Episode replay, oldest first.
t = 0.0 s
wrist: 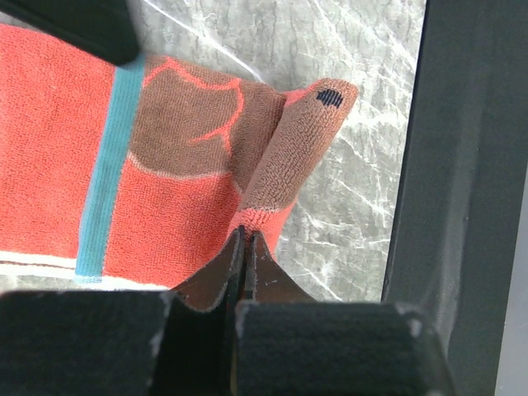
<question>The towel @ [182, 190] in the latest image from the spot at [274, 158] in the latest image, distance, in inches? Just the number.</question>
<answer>2.4</answer>
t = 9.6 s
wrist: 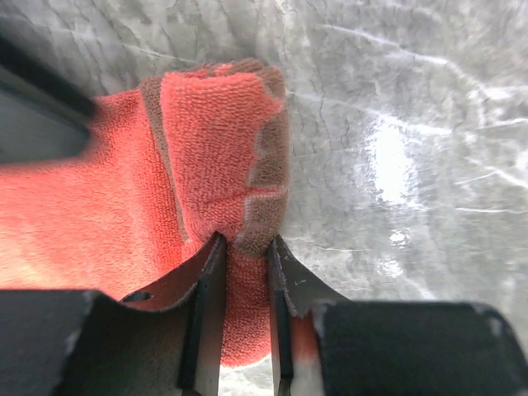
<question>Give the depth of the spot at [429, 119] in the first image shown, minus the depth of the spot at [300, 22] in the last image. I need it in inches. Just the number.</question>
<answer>4.1</answer>
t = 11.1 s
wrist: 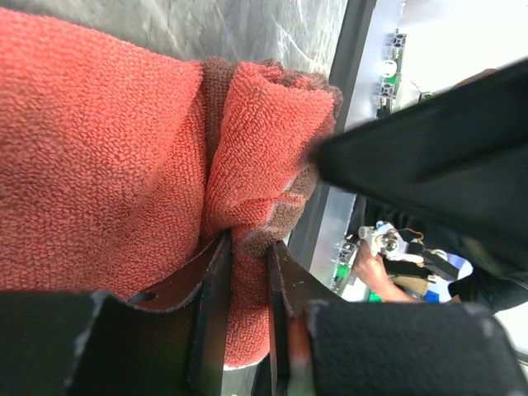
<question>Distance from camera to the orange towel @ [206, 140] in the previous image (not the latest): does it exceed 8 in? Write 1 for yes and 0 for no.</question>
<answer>0</answer>
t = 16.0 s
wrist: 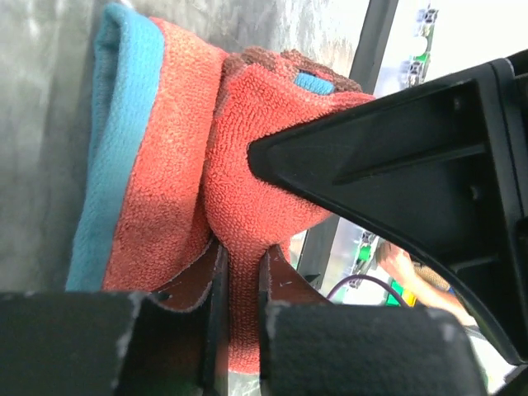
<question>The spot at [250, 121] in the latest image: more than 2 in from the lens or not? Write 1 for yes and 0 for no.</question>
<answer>1</answer>
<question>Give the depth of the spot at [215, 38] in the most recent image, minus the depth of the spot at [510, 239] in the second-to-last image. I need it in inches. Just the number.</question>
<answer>1.0</answer>
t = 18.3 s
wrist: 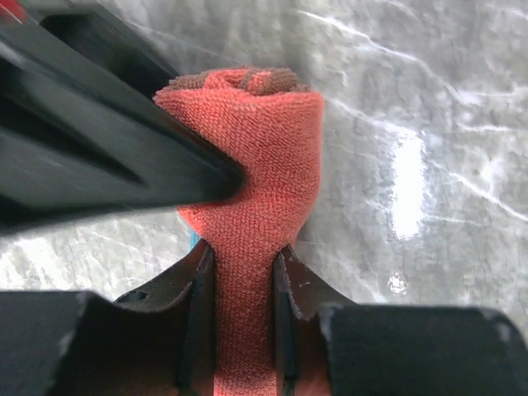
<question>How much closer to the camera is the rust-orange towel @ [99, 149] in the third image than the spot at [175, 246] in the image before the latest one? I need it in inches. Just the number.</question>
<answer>0.9</answer>
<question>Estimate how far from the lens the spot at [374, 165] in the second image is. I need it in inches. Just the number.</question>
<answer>6.0</answer>
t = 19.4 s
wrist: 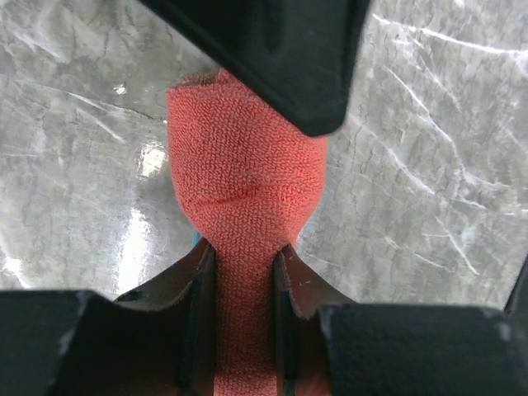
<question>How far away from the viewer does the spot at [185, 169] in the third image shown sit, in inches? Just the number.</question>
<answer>4.6</answer>
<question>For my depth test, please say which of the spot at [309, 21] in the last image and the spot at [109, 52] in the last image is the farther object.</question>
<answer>spot at [109, 52] in the last image</answer>
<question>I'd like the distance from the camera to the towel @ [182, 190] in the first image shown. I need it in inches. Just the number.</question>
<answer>7.2</answer>
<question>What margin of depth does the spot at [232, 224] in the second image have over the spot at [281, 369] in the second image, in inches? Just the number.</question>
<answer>4.0</answer>
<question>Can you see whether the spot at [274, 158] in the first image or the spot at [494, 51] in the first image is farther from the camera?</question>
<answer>spot at [494, 51] in the first image</answer>
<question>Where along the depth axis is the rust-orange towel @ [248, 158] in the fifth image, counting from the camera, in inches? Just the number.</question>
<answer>4.4</answer>
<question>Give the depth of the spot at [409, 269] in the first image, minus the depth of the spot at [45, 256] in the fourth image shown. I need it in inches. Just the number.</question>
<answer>6.2</answer>
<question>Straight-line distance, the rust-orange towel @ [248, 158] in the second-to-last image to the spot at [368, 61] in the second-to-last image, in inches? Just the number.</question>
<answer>2.9</answer>
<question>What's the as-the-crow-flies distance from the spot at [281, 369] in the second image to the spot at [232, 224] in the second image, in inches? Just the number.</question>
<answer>4.0</answer>
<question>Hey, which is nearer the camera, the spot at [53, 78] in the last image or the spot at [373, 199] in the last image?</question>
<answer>spot at [53, 78] in the last image</answer>
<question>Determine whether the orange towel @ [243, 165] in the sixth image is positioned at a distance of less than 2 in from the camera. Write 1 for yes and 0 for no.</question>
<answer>0</answer>
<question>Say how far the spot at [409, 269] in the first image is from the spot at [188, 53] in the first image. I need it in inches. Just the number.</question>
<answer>8.6</answer>
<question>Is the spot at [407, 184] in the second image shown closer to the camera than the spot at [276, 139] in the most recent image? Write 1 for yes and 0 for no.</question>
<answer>0</answer>
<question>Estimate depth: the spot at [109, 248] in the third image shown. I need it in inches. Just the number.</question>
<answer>4.0</answer>
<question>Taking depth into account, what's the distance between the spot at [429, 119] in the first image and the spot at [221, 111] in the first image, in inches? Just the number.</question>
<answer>6.4</answer>
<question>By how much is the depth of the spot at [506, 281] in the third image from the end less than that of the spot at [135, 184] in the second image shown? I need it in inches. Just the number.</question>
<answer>2.1</answer>
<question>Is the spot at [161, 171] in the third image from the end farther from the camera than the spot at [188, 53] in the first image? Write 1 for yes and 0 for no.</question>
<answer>0</answer>
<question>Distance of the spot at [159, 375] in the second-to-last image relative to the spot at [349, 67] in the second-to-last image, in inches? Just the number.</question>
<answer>5.3</answer>
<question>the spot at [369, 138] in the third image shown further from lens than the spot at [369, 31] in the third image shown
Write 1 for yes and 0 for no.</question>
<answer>0</answer>
